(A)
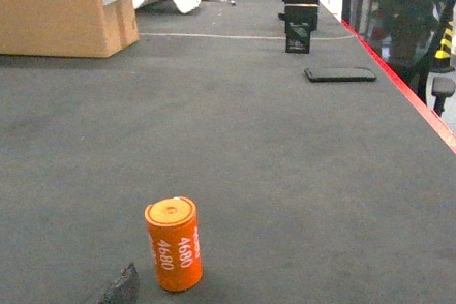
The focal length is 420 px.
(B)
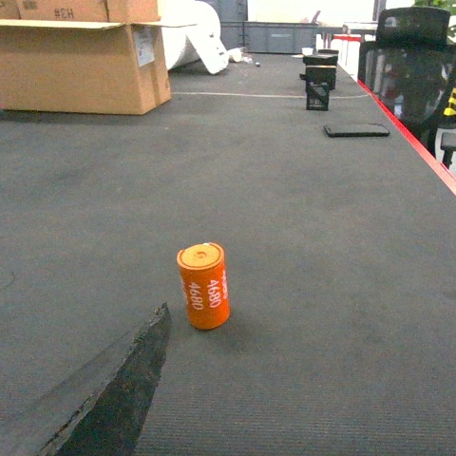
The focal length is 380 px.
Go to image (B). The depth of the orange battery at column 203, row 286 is 36.3 cm.
